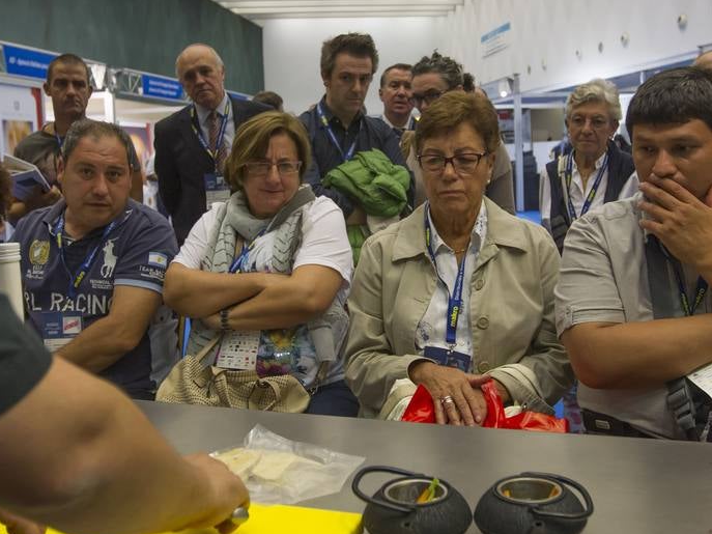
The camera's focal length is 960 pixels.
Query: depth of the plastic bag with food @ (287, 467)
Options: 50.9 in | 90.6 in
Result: 50.9 in
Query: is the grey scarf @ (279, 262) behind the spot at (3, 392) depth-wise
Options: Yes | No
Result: Yes
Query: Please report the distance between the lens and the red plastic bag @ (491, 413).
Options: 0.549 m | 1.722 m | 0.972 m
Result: 1.722 m
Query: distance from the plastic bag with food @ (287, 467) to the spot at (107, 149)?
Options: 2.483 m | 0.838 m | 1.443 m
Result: 1.443 m
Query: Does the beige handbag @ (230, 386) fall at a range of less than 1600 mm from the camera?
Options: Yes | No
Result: No
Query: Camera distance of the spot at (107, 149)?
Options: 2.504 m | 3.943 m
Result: 2.504 m
